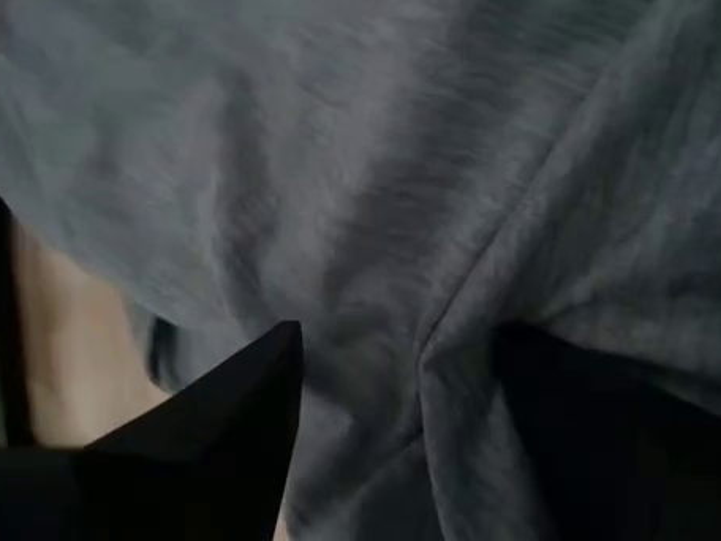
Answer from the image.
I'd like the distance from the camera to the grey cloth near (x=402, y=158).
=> I'd estimate 10.1 centimetres.
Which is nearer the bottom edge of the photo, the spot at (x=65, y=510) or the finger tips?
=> The spot at (x=65, y=510) is nearer the bottom of the photo than the finger tips.
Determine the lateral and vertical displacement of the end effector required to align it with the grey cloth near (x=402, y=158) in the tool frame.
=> Move the gripper 0.3 centimetres to the left and 4.0 centimetres up.
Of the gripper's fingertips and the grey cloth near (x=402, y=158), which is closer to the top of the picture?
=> The grey cloth near (x=402, y=158) is nearer the top of the picture than the gripper's fingertips.
